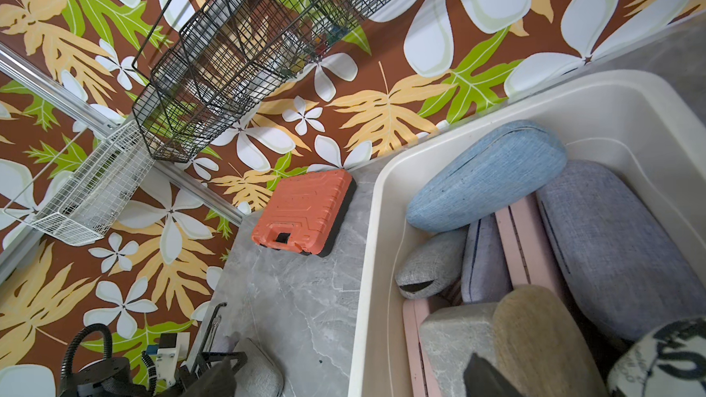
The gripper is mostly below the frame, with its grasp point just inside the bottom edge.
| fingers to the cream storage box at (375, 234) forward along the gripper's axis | 18 cm |
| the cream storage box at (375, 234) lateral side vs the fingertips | right |
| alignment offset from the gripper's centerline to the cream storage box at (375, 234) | right: 3 cm, down: 4 cm |
